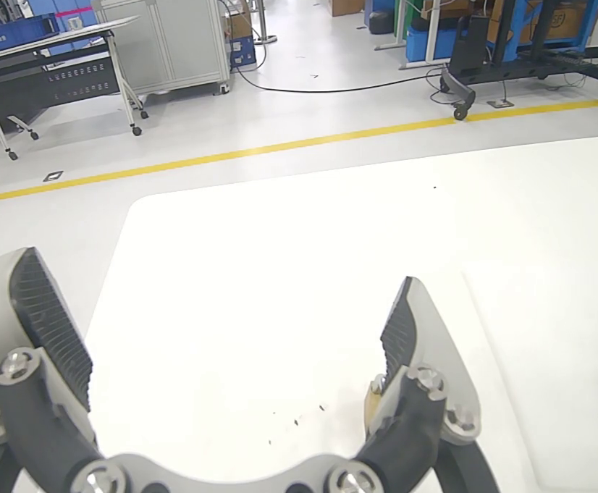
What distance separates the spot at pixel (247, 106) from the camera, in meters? It's 2.64m away.
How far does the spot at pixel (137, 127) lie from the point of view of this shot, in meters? It's roughly 2.44m from the lens.
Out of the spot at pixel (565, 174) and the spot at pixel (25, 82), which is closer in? It's the spot at pixel (565, 174).
